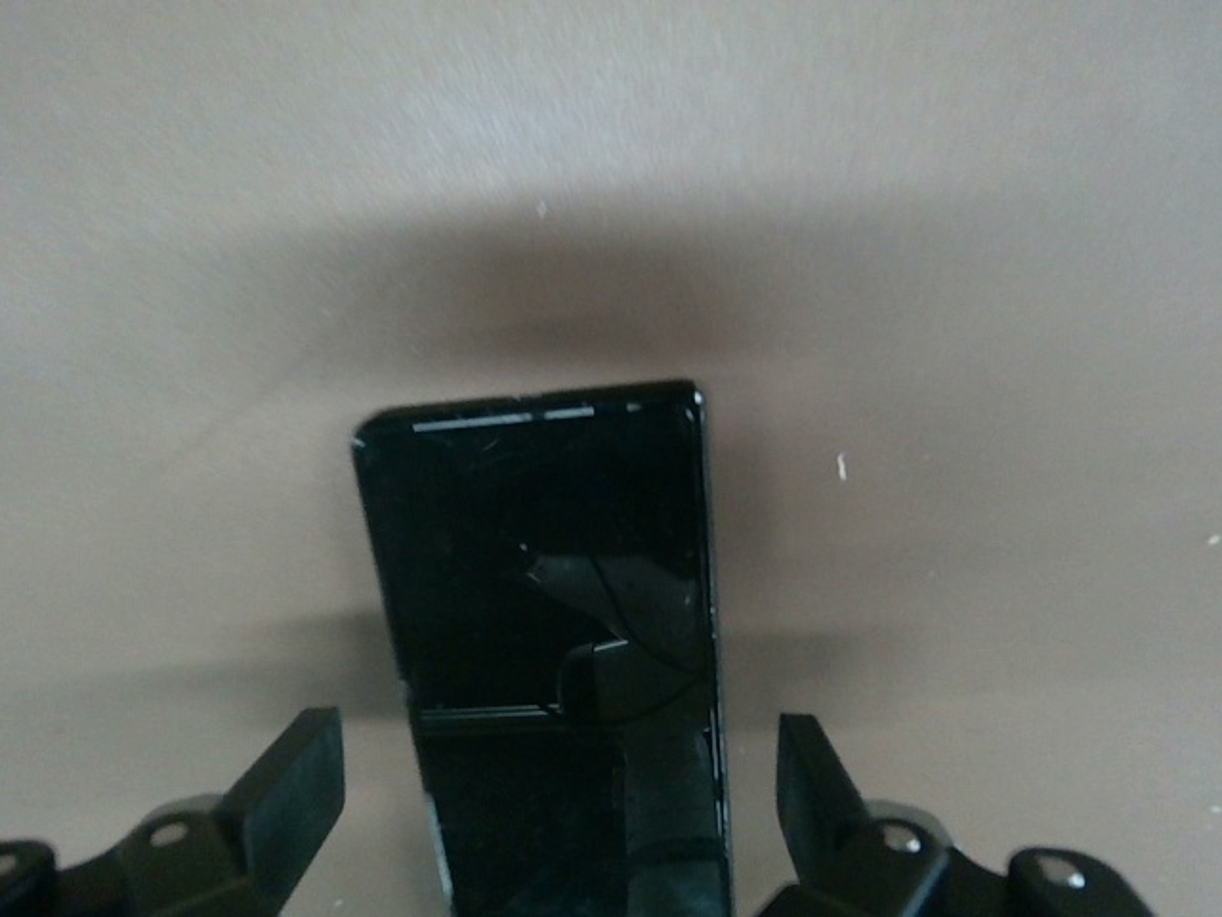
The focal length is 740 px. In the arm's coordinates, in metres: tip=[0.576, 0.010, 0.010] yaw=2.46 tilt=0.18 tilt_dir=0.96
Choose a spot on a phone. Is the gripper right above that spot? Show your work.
Phone: at (545, 650)
Going straight down, the gripper lands at: (567, 722)
Offset right in the image ≈ -0.004 m
Offset up in the image ≈ 0.020 m
Image right, in the arm's axes = (cos(yaw), sin(yaw)) = (cos(2.46), sin(2.46)) = (-0.777, 0.630)
Image up, in the arm's axes = (-sin(yaw), cos(yaw)) = (-0.630, -0.777)
Move = offset right × image right + offset up × image up = -0.004 × (-0.777, 0.630) + 0.020 × (-0.630, -0.777) = (-0.009, -0.018) m
Goal = tip + move = (0.576, 0.010) + (-0.009, -0.018) = (0.567, -0.008) m
Distance to move = √((-0.009)² + (-0.018)²) = 0.02012 m
Lined up (within 0.02 m)? 0.02012 ≥ 0.02, so no
